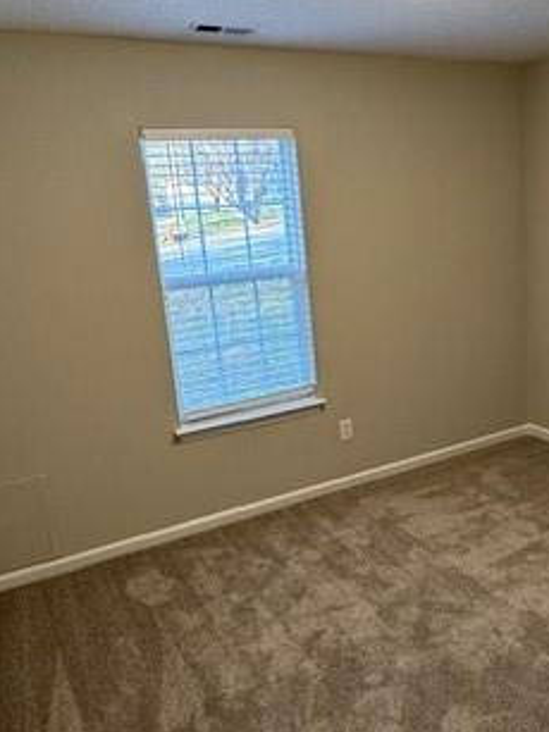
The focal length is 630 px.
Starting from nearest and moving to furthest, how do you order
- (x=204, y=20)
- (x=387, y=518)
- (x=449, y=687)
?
(x=449, y=687), (x=204, y=20), (x=387, y=518)

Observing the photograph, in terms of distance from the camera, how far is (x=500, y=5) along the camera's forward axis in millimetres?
2462

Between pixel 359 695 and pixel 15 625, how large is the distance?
1.44 meters

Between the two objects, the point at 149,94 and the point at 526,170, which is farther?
the point at 526,170

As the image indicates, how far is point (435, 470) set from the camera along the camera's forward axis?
12.0ft

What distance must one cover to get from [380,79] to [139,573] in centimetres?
273

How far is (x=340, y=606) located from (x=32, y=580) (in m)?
1.42

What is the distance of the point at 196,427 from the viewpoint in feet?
10.3

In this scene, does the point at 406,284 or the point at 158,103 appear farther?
the point at 406,284

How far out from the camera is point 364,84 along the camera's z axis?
3216 millimetres

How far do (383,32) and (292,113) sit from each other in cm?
56

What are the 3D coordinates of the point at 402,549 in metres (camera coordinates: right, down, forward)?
(0.60, 0.84, 2.84)

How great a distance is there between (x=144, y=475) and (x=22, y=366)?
75cm

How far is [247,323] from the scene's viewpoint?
319 cm

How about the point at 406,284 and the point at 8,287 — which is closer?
the point at 8,287

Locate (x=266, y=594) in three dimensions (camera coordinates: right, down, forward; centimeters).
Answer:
(-2, 95, 264)

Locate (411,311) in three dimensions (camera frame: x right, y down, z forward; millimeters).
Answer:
(807, -319, 3539)

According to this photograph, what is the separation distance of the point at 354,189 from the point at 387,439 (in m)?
1.44

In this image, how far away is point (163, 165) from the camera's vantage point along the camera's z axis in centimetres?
290

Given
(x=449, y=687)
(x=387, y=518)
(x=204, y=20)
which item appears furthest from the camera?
(x=387, y=518)

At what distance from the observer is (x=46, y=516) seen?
2948 millimetres

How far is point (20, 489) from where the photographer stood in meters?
2.89

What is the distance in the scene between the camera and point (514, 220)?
12.2 feet
